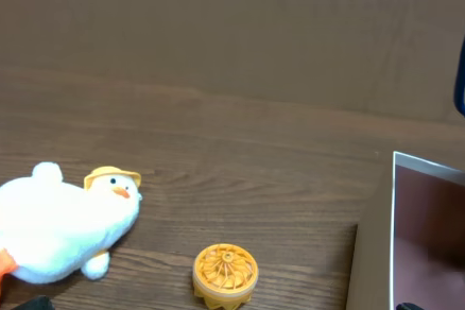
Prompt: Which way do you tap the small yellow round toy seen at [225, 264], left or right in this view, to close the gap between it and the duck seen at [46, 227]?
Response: Left

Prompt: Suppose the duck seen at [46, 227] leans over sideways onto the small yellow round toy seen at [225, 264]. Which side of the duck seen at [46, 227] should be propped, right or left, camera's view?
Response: Right

